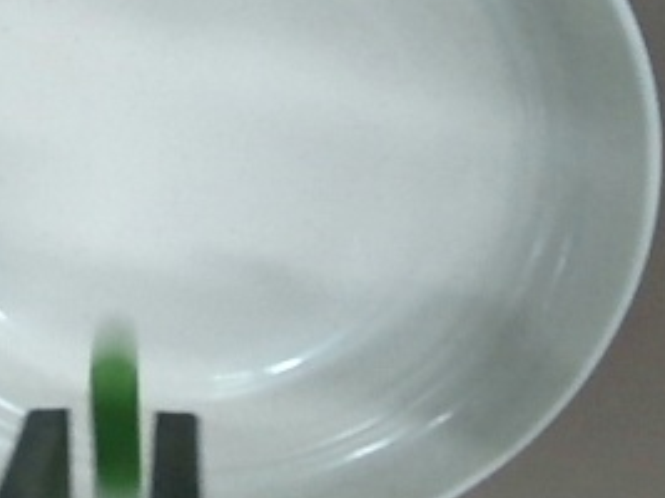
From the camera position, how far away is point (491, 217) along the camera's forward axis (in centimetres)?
23.1

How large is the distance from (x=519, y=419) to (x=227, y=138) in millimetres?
96

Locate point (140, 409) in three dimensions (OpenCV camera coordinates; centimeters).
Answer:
(-5.0, 4.1, 25.2)

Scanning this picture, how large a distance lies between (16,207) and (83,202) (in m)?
0.016

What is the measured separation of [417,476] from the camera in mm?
253

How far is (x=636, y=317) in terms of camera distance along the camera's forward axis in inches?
10.28

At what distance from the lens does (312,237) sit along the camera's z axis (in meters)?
0.231

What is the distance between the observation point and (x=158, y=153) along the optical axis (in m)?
0.213

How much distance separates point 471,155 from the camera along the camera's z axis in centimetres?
22.4

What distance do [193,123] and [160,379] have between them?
0.238 feet

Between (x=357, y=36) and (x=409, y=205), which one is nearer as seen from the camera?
(x=357, y=36)

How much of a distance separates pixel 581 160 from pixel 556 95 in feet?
0.051

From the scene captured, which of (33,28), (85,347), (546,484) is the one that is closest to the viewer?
(33,28)

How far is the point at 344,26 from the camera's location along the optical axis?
0.203 meters

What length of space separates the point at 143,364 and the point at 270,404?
0.035m

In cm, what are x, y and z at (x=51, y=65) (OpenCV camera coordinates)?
(-6.0, -3.9, 19.8)

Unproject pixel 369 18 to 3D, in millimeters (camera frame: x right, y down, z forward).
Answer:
(8, -49, 203)

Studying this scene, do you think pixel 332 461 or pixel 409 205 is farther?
pixel 332 461

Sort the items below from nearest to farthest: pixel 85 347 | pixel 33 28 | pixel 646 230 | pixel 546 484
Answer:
pixel 33 28
pixel 646 230
pixel 85 347
pixel 546 484

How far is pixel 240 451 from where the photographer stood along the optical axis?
25.8 cm

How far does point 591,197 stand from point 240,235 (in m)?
0.078

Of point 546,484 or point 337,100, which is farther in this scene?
point 546,484

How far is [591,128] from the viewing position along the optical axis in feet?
0.690
